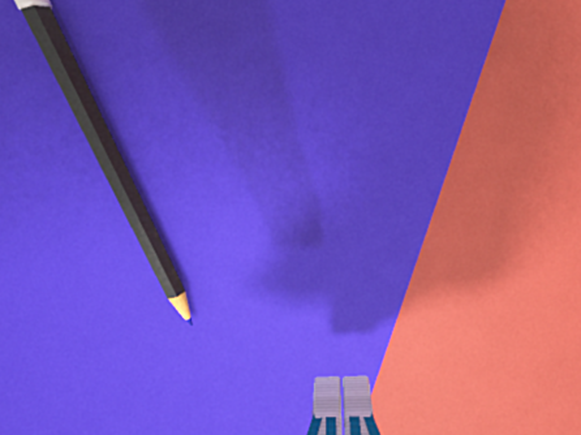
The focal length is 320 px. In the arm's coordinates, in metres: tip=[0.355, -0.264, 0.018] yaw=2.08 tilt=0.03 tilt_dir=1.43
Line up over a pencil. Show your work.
Pencil: at (99, 140)
Going straight down, the gripper lands at: (338, 333)
Offset right in the image ≈ -0.084 m
Offset up in the image ≈ 0.097 m
Image right, in the arm's axes = (cos(yaw), sin(yaw)) = (cos(2.08), sin(2.08)) = (-0.487, 0.873)
Image up, in the arm's axes = (-sin(yaw), cos(yaw)) = (-0.873, -0.487)
Move = offset right × image right + offset up × image up = -0.084 × (-0.487, 0.873) + 0.097 × (-0.873, -0.487) = (-0.044, -0.121) m
New position = tip + move = (0.355, -0.264) + (-0.044, -0.121) = (0.311, -0.385) m
Length of the move = √((-0.044)² + (-0.121)²) = 0.129 m
Lined up to begin with (within 0.02 m)? 0.129 ≥ 0.02, so no
